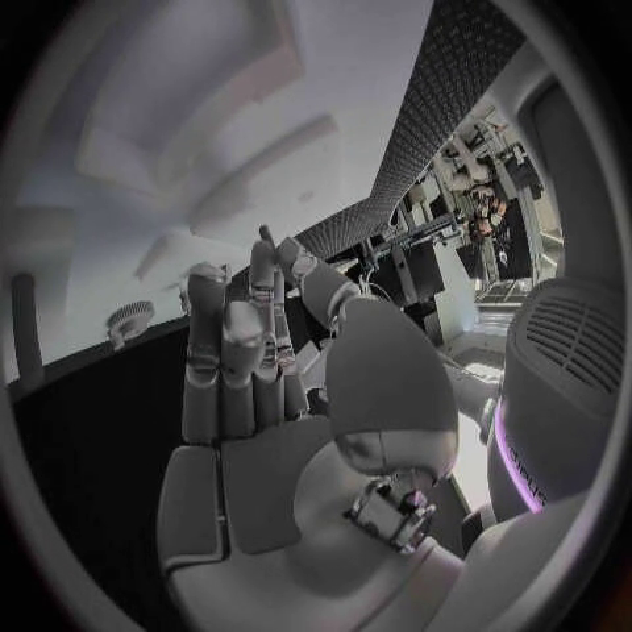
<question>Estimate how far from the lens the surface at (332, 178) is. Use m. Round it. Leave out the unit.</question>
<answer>0.14</answer>
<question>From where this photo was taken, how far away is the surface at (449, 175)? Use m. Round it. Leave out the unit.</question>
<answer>1.54</answer>
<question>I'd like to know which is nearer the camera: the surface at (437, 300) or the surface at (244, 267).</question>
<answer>surface at (244, 267)</answer>
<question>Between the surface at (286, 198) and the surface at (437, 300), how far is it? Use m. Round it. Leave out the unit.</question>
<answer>3.37</answer>
